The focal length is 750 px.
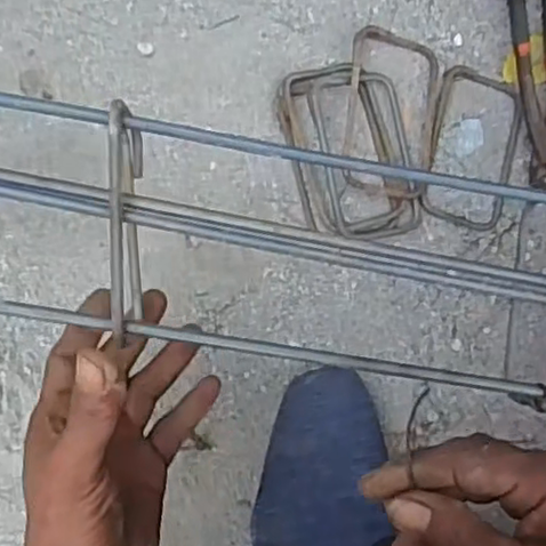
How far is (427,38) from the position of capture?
1.869ft

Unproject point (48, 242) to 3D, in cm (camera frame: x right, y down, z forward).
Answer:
(-15.4, -2.1, 54.1)

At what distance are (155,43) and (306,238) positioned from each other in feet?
0.825

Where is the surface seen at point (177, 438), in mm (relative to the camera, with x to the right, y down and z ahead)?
(-52, 94, 426)

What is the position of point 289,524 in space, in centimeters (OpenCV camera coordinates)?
(1.3, 17.3, 50.7)

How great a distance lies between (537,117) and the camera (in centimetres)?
56.7

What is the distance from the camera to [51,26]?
0.544 meters

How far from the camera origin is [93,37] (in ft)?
1.787

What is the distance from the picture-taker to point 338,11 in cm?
56.2

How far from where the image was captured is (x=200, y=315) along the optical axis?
54.0 cm

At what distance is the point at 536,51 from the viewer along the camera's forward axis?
1.913 feet

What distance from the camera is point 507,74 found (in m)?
0.581

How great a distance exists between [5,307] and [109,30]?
0.863 feet

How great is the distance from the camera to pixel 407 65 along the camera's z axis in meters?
0.563
